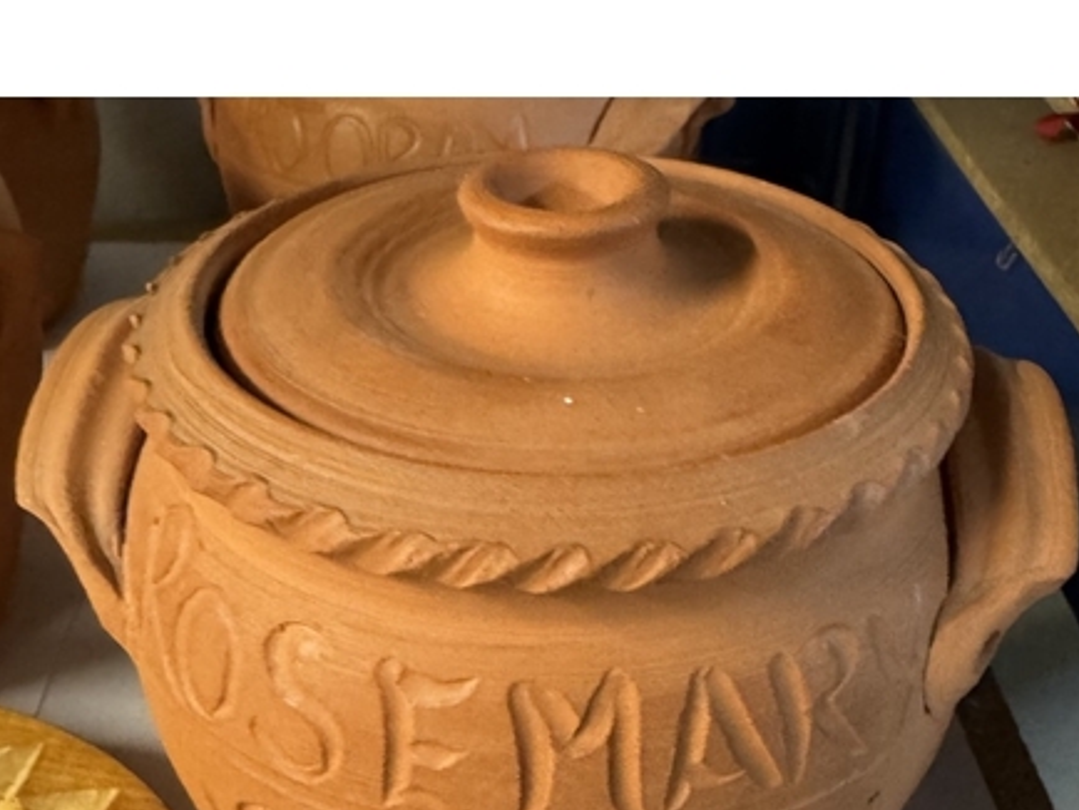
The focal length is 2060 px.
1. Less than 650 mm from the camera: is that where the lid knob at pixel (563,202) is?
yes
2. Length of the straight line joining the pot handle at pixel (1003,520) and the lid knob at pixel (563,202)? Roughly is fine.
89 mm
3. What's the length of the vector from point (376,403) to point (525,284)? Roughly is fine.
33 mm
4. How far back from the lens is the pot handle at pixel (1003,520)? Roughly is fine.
341 mm
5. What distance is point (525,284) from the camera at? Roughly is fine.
325 mm
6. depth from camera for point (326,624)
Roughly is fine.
313 mm
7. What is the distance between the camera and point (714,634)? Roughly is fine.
311 mm
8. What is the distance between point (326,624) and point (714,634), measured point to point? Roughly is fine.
59 mm
